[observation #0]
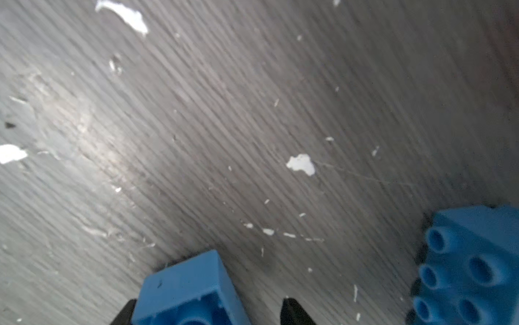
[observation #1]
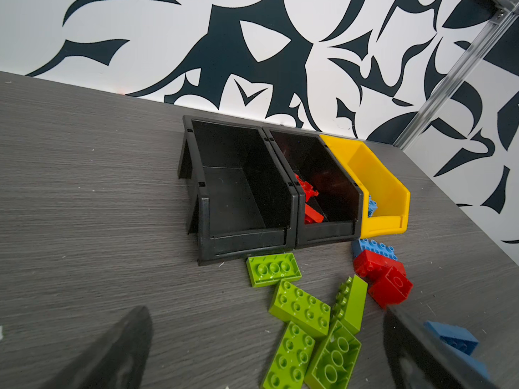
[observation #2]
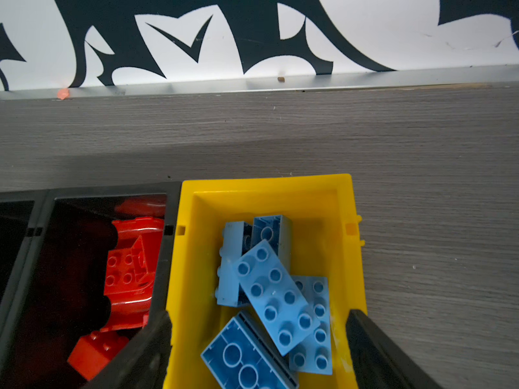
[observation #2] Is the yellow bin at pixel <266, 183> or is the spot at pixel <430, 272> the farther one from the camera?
Of the yellow bin at pixel <266, 183> and the spot at pixel <430, 272>, the one sitting further away is the spot at pixel <430, 272>.

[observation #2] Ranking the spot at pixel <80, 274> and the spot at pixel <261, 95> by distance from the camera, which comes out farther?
As for the spot at pixel <80, 274> and the spot at pixel <261, 95>, the farther away is the spot at pixel <261, 95>.

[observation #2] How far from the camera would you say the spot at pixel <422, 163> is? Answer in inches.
The spot at pixel <422, 163> has a depth from the camera of 8.6 inches.

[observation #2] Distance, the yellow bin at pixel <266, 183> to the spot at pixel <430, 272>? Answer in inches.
The yellow bin at pixel <266, 183> and the spot at pixel <430, 272> sit about 6.5 inches from each other.

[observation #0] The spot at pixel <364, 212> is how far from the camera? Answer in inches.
The spot at pixel <364, 212> lies at roughly 4.2 inches from the camera.

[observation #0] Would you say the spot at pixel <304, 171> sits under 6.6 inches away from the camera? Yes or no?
yes

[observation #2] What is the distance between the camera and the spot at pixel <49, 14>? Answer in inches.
The z-distance from the camera to the spot at pixel <49, 14> is 10.6 inches.

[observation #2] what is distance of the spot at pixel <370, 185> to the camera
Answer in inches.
The spot at pixel <370, 185> sits 8.7 inches from the camera.

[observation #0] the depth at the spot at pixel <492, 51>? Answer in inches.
The estimated depth of the spot at pixel <492, 51> from the camera is 3.9 inches.

